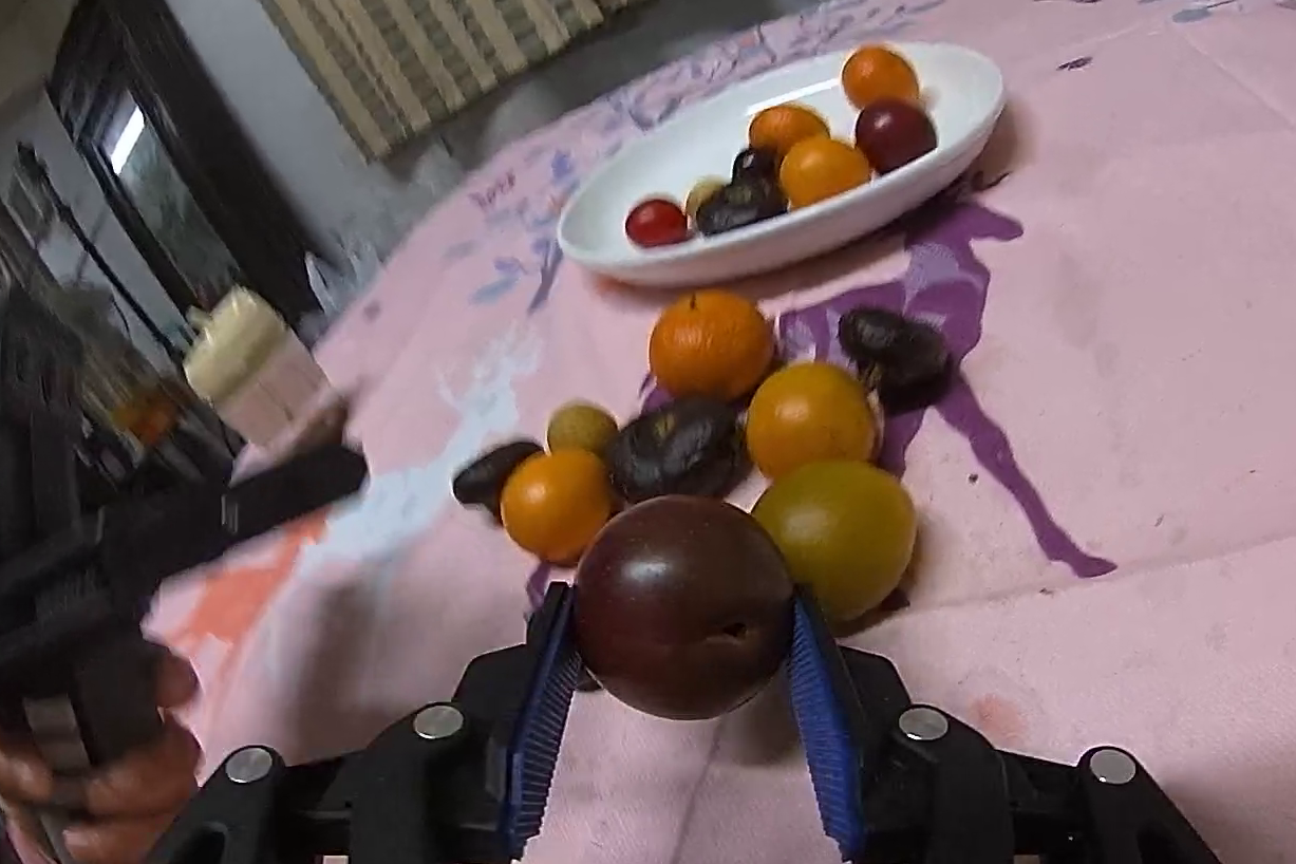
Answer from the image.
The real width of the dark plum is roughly 3.9 centimeters.
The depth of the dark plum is 10.3 centimeters.
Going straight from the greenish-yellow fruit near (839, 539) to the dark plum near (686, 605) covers 4.4 centimeters.
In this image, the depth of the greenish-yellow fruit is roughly 13.3 centimeters.
